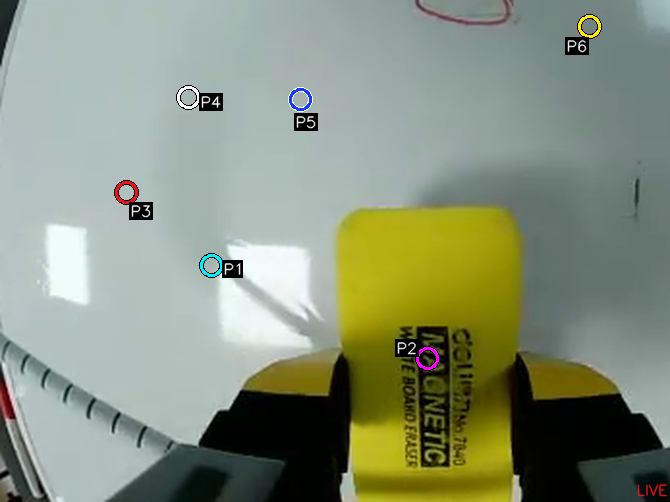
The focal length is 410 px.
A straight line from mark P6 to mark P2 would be 153mm long.
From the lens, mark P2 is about 98mm away.
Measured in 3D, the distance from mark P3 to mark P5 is 110mm.
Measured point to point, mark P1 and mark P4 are 82mm apart.
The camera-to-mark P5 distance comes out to 168mm.
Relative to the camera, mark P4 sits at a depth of 184mm.
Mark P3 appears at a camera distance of 199mm.
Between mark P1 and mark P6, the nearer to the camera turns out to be mark P6.
